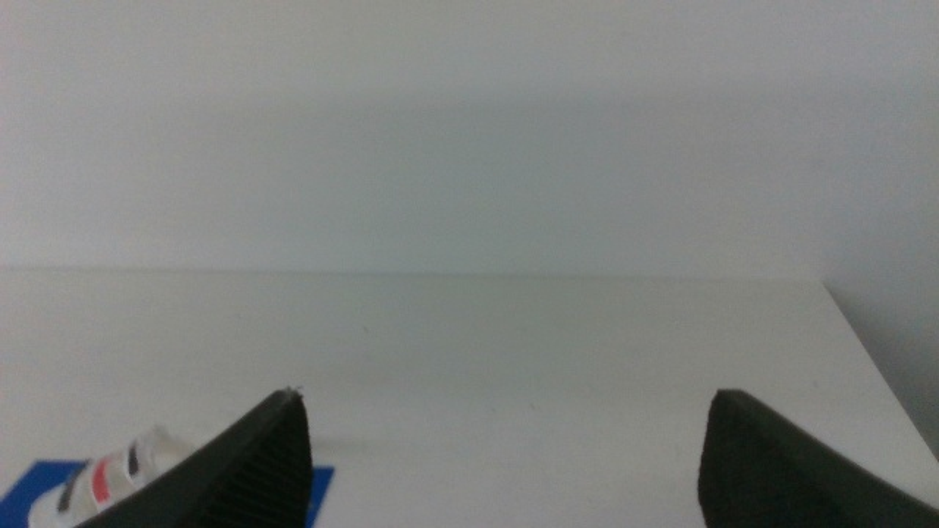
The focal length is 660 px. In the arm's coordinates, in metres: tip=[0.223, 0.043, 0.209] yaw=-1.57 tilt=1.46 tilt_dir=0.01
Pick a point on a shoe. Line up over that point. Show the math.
Shoe: at (110, 480)
Going straight down, the gripper lands: below the image
Gap right in the image ≈ -0.225 m
Gap up in the image ≈ 0.201 m
Image right, in the arm's axes = (cos(yaw), sin(yaw)) = (cos(-1.57), sin(-1.57)) = (0.001, -1.000)
Image up, in the arm's axes = (-sin(yaw), cos(yaw)) = (1.000, 0.001)
Move = gap right × image right + gap up × image up = -0.225 × (0.001, -1.000) + 0.201 × (1.000, 0.001) = (0.201, 0.225) m
New position = tip + move = (0.223, 0.043) + (0.201, 0.225) = (0.424, 0.268) m
Distance to move = √(0.201² + 0.225²) = 0.302 m
Already lined up (within 0.02 m)? 0.302 ≥ 0.02, so no
